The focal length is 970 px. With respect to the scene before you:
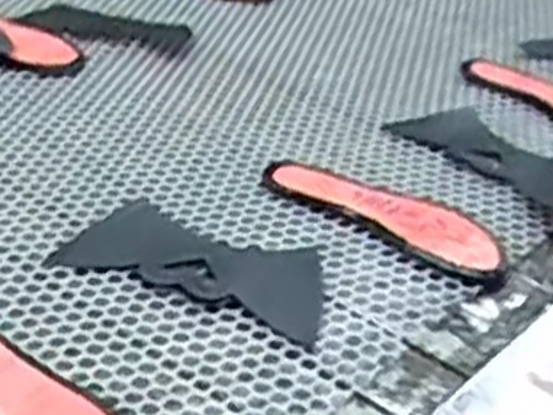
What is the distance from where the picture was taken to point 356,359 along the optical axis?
0.66 meters

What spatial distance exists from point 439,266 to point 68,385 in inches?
11.60

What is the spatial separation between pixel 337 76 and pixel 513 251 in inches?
13.37

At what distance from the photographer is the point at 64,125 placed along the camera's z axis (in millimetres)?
919

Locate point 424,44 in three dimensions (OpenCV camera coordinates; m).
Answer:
(0.173, -0.190, 1.140)

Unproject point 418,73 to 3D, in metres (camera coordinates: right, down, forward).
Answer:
(0.155, -0.145, 1.060)

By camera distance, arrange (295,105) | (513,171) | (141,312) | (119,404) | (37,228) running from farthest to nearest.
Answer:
(295,105) → (513,171) → (37,228) → (141,312) → (119,404)

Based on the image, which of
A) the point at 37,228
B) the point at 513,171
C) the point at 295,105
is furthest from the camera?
the point at 295,105

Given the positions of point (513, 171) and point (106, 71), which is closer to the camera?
point (513, 171)

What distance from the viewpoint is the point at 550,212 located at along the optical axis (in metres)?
0.83

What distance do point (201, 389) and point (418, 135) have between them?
39.9 cm

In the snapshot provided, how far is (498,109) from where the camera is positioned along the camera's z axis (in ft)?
3.27

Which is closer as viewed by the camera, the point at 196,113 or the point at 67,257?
the point at 67,257

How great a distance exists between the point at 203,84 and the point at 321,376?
453mm

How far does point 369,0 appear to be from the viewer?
1.28 m

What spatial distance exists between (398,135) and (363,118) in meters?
0.05

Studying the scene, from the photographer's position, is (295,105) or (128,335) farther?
(295,105)

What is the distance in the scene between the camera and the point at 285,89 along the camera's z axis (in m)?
1.02

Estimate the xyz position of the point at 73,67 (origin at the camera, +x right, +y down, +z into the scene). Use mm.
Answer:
(-207, -143, 1009)

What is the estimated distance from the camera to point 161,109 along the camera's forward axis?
95.6cm

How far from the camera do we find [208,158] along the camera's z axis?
2.903ft

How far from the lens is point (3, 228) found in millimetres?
764

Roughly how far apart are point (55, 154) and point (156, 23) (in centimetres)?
30.2
